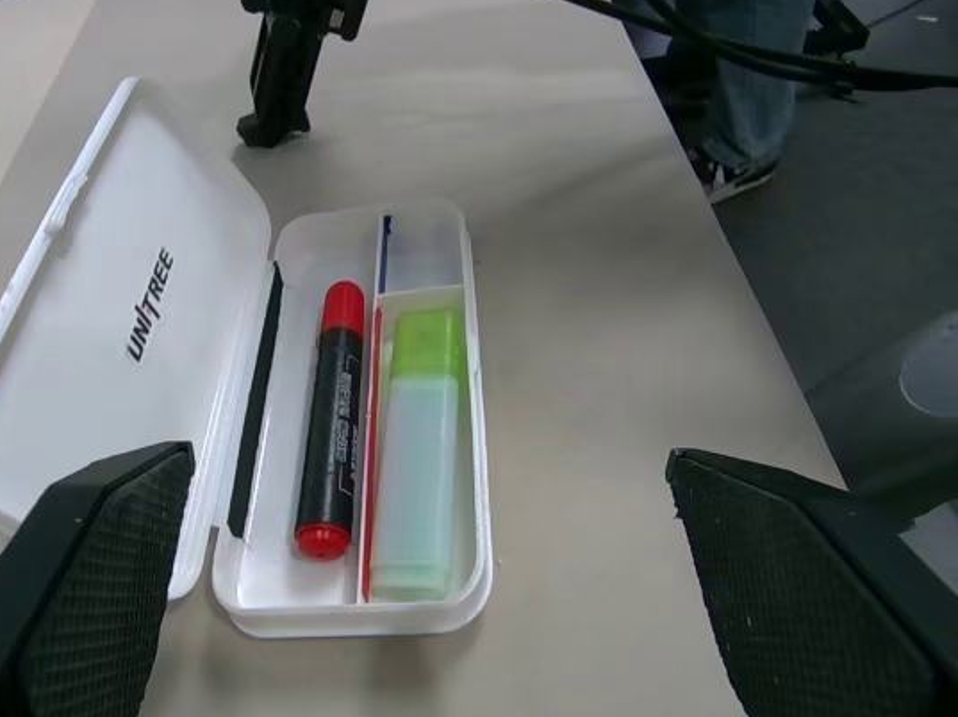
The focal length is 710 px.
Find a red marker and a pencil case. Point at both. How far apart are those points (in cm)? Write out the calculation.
Red marker: pixel (329, 420), depth ~ 22.5 cm
Pencil case: pixel (175, 330), depth ~ 20.9 cm
Offset in the image plane ~ 5.2 cm
Depth offset = 22.5 - 20.9 = 1.6 cm
Straight-line distance = sqrt(offset in the image plane**2 + depth offset**2) = sqrt(5.2**2 + 1.6**2) = 5.4 cm
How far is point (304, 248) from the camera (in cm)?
30.5
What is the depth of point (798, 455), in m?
0.217
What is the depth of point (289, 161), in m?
0.374
